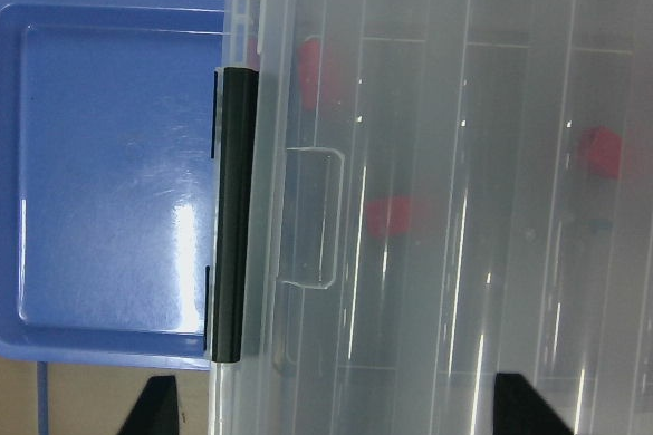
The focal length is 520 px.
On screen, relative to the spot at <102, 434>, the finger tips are higher.
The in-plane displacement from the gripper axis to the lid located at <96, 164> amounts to 201 millimetres left and 51 millimetres up.
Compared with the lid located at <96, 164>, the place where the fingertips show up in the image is lower.
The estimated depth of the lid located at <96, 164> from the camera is 482 millimetres.
